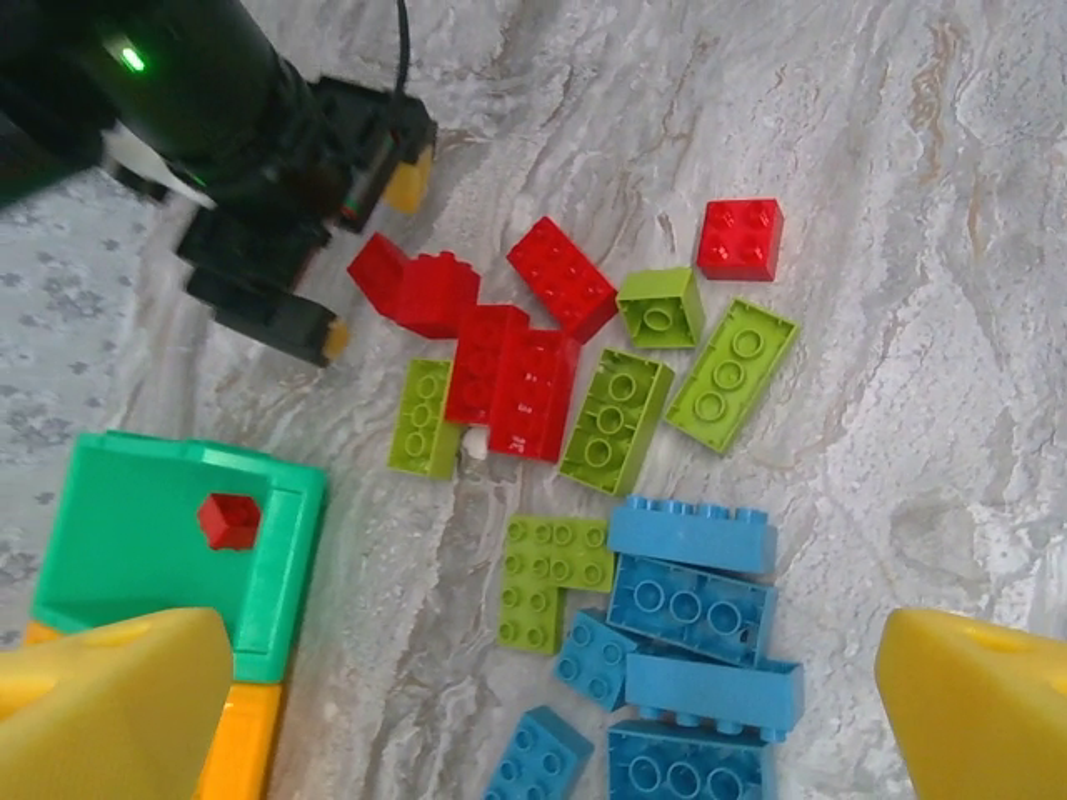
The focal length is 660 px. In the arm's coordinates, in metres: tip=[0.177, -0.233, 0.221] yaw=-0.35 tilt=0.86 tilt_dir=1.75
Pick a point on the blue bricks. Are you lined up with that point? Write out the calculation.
Blue bricks: pixel (692, 602)
Where the gripper would land if lowered vertically: (814, 603)
Gap right in the picture ≈ -0.045 m
Gap up in the picture ≈ 0.001 m
Picture right, in the arm's axes = (cos(yaw), sin(yaw)) = (cos(-0.35), sin(-0.35)) = (0.939, -0.343)
Picture up, in the arm's axes = (-sin(yaw), cos(yaw)) = (0.343, 0.939)
Move = gap right × picture right + gap up × picture up = -0.045 × (0.939, -0.343) + 0.001 × (0.343, 0.939) = (-0.042, 0.016) m
Target = tip + move = (0.177, -0.233) + (-0.042, 0.016) = (0.135, -0.217) m
Distance to move = √((-0.042)² + 0.016²) = 0.045 m
Lined up (within 0.02 m)? 0.045 ≥ 0.02, so no
